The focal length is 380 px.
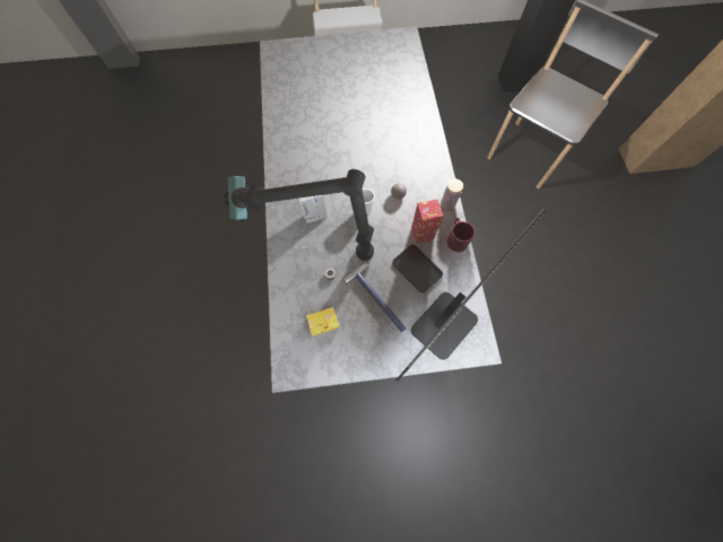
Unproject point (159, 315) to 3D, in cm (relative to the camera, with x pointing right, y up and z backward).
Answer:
(-118.2, -26.1, -220.4)

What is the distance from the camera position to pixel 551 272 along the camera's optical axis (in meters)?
2.282

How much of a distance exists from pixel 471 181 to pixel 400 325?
151.8 cm

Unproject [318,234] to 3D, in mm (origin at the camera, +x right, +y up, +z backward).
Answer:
(-178, 151, -1544)

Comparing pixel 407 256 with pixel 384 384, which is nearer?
pixel 407 256

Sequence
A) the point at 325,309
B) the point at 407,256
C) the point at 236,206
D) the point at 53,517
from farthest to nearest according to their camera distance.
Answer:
1. the point at 53,517
2. the point at 407,256
3. the point at 325,309
4. the point at 236,206

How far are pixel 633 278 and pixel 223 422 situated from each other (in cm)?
250.3

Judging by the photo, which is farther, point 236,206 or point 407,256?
point 407,256

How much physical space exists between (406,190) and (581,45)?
1437 mm

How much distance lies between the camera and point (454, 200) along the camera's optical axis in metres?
1.497

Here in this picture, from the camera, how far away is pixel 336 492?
6.140 ft

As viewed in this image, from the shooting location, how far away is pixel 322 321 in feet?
4.532

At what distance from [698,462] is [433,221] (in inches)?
75.84

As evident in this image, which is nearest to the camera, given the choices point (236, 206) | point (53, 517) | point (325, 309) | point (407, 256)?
point (236, 206)

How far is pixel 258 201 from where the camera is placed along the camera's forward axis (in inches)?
46.13

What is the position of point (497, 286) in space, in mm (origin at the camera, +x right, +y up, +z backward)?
(816, -91, -2254)

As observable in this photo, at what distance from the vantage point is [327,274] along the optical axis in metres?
1.458

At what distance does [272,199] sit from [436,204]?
0.580 metres

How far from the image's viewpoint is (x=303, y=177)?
164.3 centimetres

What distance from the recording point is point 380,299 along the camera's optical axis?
1415 mm

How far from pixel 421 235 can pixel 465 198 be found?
45.76 inches

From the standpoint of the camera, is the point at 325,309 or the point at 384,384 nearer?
the point at 325,309

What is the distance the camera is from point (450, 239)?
1477 millimetres
